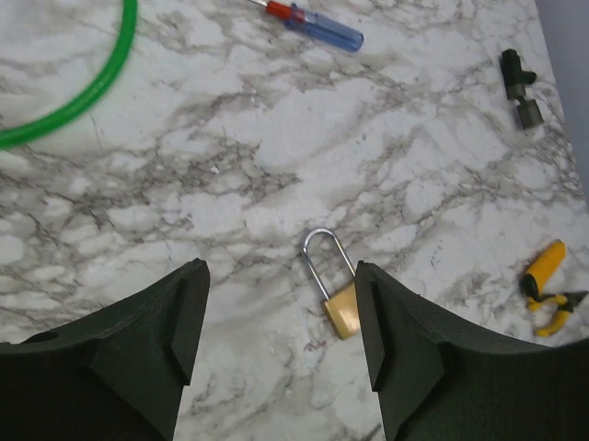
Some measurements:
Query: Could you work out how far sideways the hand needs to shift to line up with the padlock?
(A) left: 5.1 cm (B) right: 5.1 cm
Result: B
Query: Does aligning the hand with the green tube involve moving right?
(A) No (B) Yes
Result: A
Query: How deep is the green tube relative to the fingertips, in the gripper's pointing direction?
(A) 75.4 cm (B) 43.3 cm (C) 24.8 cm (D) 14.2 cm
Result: D
